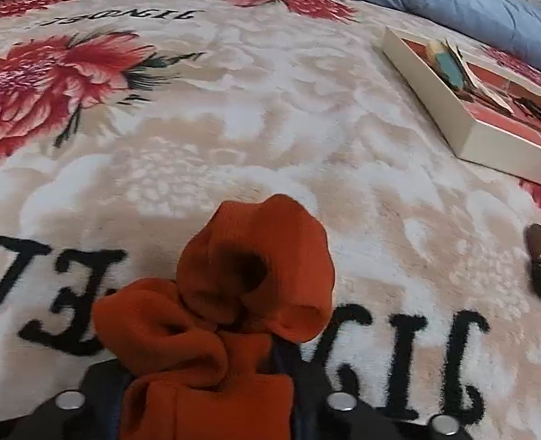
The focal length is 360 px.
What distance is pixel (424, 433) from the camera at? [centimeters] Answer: 6.7 centimeters
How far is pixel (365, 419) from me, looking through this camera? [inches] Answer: 2.7 inches
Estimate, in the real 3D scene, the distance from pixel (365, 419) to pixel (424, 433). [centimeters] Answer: 1.6 centimeters
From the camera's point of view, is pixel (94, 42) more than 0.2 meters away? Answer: Yes
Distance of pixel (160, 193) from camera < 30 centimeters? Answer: Yes
